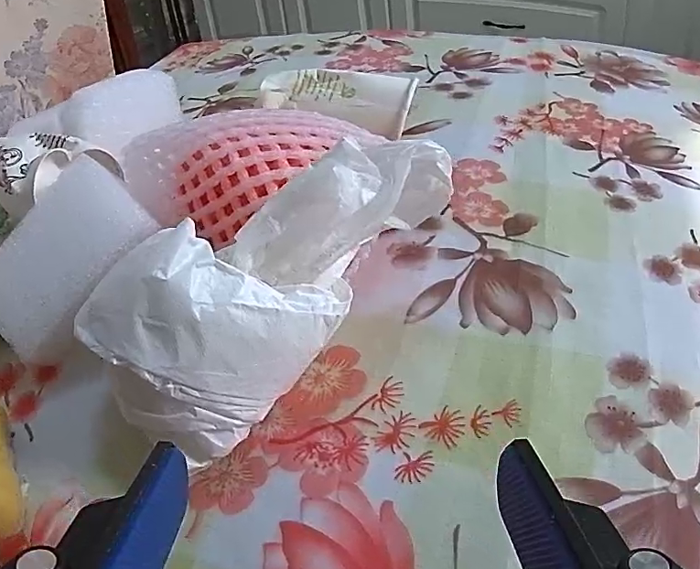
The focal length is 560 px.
Q: how far away is the spot at pixel (101, 236) from the spot at pixel (544, 26)
1. 164.4 cm 2. 323.5 cm 3. 230.6 cm 4. 453.8 cm
A: 1
Q: What depth would a depth sensor at the camera report for the spot at pixel (101, 236)?
1. 12.3 cm 2. 21.2 cm 3. 36.6 cm 4. 7.1 cm
A: 2
Q: For the log: distance between the spot at pixel (350, 82) and the spot at pixel (304, 567)?
1. 25.0 cm 2. 49.4 cm 3. 97.9 cm
A: 1
Q: Find the distance between the spot at pixel (544, 26) and the camera.
1. 314.9 cm 2. 149.9 cm
A: 2
Q: Along the viewing direction, how far away is the spot at pixel (317, 511)?
1. 4.8 cm 2. 7.3 cm 3. 16.9 cm 4. 11.1 cm
A: 3
Q: what depth is the spot at pixel (676, 243) at
1. 6.4 cm 2. 12.4 cm 3. 23.9 cm 4. 46.2 cm
A: 3
Q: How far away does the spot at pixel (540, 220) sit from the point where this was shot?
1. 111.2 cm 2. 26.0 cm 3. 68.5 cm 4. 42.3 cm
A: 2
Q: The spot at pixel (350, 82) closer than the spot at pixel (304, 567)?
1. Yes 2. No
A: 2
